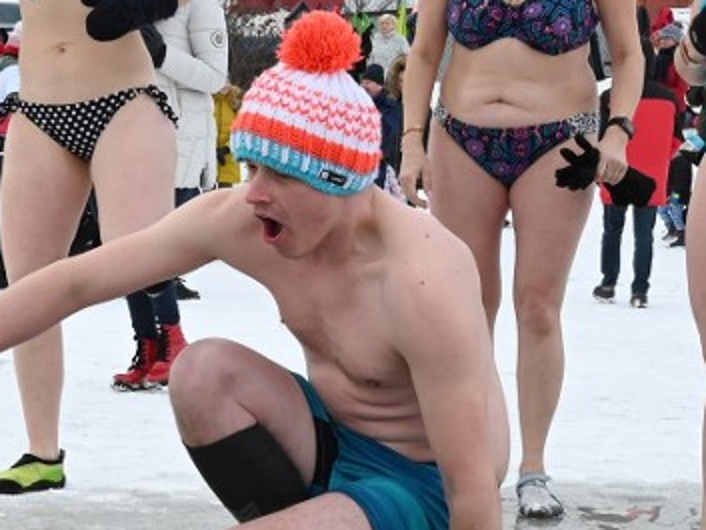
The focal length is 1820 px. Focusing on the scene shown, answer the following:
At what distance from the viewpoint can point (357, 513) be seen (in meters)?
3.26

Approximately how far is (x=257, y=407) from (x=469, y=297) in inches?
19.0

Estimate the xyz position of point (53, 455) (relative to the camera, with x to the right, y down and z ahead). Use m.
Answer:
(-0.87, 0.55, 5.30)

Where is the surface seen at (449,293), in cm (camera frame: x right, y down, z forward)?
(17, 5, 319)

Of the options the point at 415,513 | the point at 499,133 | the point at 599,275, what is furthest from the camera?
the point at 599,275

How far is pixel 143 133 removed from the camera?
531 cm

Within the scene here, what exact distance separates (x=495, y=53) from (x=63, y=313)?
212 centimetres

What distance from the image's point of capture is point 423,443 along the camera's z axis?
3.47 meters

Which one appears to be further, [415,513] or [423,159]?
[423,159]

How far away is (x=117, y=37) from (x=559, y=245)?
53.3 inches

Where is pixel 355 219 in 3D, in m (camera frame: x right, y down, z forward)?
(0.00, -0.08, 3.29)

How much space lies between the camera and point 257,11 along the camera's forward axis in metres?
30.9

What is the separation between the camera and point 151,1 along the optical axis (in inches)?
200

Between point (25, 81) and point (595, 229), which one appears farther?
point (595, 229)

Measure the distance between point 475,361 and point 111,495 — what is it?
7.37 ft

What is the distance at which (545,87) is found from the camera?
16.5 feet

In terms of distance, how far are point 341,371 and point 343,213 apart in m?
0.39

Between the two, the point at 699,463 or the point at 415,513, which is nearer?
the point at 415,513

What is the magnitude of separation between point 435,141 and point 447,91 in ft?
0.49

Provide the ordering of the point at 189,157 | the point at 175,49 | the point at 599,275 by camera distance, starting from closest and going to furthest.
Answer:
the point at 175,49 → the point at 189,157 → the point at 599,275

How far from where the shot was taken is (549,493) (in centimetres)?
508

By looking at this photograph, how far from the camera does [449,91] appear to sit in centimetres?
520

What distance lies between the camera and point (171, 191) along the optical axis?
544 cm
